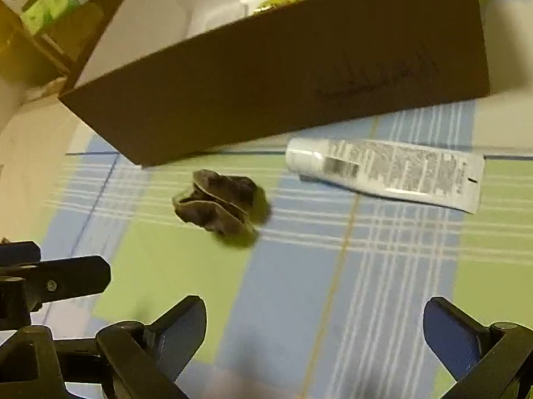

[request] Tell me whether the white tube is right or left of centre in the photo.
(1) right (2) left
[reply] 1
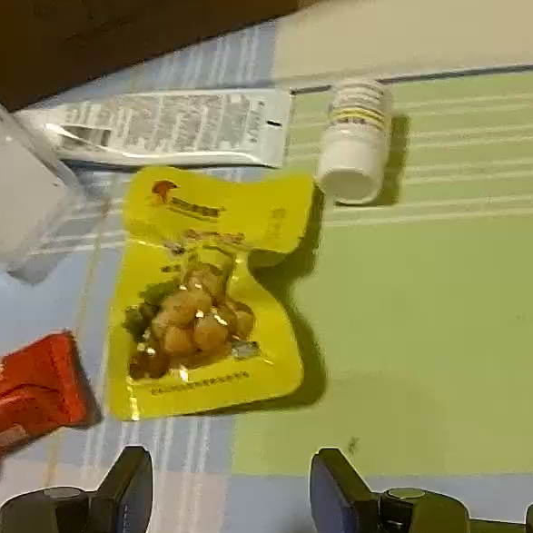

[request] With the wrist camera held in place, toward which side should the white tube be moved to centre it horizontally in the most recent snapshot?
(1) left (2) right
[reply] 2
